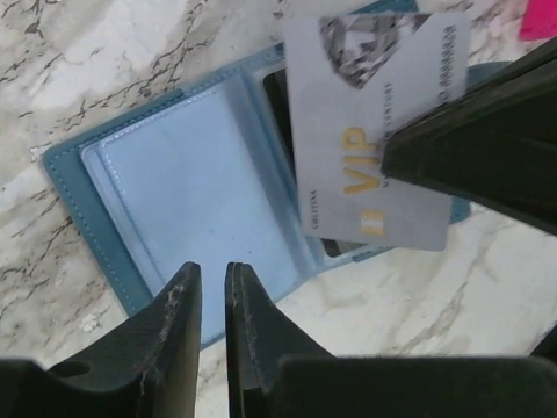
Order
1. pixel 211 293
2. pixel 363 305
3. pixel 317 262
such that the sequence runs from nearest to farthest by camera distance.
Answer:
pixel 211 293 < pixel 317 262 < pixel 363 305

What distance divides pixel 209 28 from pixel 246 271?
10.7 centimetres

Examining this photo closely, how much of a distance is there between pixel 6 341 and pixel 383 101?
16.0 cm

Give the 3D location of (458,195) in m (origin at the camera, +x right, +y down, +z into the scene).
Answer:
(0.055, -0.004, 0.158)

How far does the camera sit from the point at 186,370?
0.10m

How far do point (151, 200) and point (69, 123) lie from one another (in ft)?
0.14

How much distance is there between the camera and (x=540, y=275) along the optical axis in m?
0.32

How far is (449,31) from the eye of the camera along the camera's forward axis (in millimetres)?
142

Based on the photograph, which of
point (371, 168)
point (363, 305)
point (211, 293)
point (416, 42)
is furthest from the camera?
point (363, 305)

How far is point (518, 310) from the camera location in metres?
0.31

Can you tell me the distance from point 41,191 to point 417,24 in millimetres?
137

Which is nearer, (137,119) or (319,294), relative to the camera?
(137,119)

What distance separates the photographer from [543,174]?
0.476ft

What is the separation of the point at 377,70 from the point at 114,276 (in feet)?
0.40

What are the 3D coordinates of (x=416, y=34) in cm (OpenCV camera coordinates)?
(3.8, -4.9, 14.5)

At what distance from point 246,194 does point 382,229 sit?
58mm

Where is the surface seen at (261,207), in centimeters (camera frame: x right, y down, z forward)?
(-0.8, -0.1, 21.2)

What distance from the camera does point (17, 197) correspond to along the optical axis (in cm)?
17.4

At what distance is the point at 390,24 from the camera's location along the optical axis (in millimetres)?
145

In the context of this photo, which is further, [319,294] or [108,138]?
[319,294]

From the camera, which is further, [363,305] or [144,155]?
[363,305]

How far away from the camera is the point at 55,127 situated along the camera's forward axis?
0.17 metres

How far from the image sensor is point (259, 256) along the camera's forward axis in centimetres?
21.7
